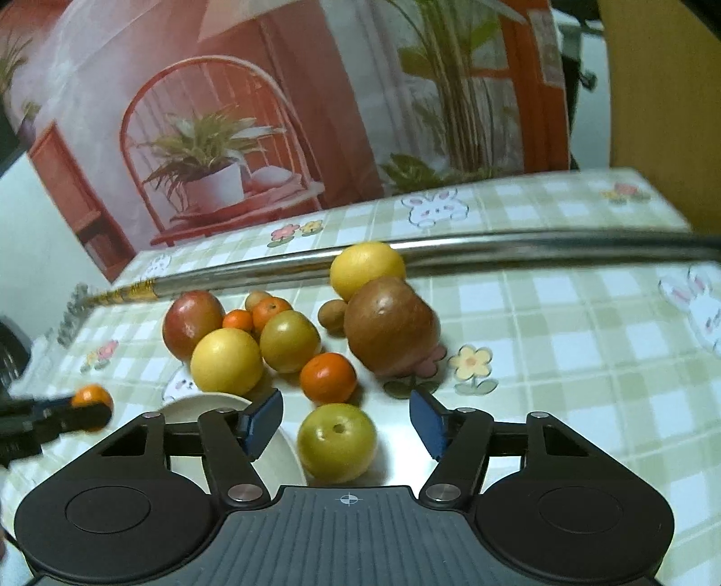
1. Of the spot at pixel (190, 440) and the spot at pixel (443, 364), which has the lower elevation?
The spot at pixel (443, 364)
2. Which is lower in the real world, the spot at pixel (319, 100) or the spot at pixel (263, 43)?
The spot at pixel (319, 100)
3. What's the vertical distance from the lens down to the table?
193mm
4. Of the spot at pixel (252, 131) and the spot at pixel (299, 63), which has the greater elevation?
The spot at pixel (299, 63)
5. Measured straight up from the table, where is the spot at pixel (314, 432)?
38mm
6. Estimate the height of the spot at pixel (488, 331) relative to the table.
0mm
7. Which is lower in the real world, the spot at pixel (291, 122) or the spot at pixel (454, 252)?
The spot at pixel (454, 252)
